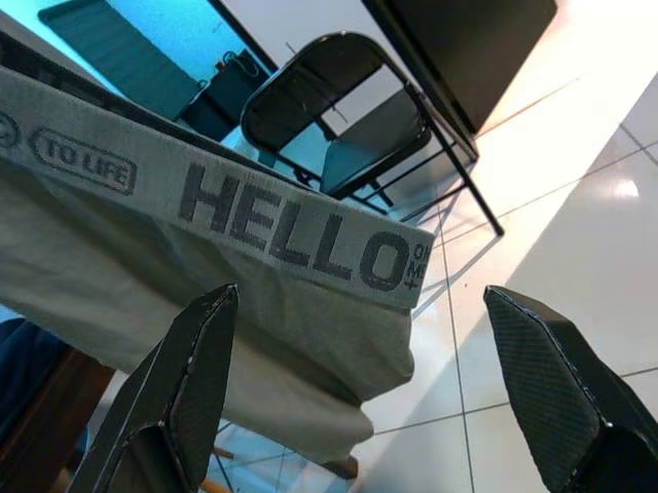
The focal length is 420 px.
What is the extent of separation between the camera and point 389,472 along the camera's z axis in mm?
919

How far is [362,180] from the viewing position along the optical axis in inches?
41.17

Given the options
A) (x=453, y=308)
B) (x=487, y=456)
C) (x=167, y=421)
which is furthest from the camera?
(x=453, y=308)

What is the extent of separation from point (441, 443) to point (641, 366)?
0.401 meters

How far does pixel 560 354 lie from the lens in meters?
0.079

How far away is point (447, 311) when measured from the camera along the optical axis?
43.17 inches

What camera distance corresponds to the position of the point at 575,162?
3.502 feet

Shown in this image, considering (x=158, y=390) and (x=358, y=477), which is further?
(x=358, y=477)

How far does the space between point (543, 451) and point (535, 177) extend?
1201mm

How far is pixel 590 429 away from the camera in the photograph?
0.071 m

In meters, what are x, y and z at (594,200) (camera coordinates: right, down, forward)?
(0.624, -0.084, 0.962)

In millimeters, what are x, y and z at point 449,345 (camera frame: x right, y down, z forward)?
(300, 268, 1016)

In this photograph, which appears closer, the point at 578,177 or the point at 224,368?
the point at 224,368

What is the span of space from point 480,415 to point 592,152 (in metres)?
0.715

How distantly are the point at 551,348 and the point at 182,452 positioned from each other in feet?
0.238

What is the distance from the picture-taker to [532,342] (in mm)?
89

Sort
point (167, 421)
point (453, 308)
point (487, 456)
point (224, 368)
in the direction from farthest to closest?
point (453, 308) → point (487, 456) → point (224, 368) → point (167, 421)

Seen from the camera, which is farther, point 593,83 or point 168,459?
point 593,83

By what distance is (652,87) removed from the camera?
104.8cm

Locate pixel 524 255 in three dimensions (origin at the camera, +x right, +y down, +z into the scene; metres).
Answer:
(0.487, 0.045, 1.020)

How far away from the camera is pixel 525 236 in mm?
1047

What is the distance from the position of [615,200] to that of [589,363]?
41.01 inches

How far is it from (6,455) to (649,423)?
76.2 cm
